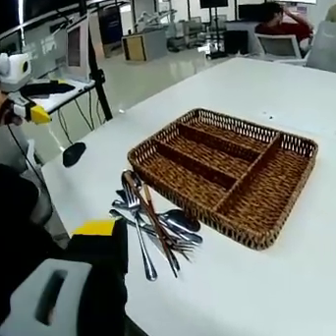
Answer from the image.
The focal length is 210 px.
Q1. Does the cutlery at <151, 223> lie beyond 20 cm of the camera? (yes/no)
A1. yes

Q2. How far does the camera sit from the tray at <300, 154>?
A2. 40 cm

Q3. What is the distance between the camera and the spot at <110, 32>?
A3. 539 cm

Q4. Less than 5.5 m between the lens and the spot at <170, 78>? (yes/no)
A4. yes

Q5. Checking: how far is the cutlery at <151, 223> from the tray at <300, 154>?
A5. 35 cm

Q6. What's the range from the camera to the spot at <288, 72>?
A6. 80 cm

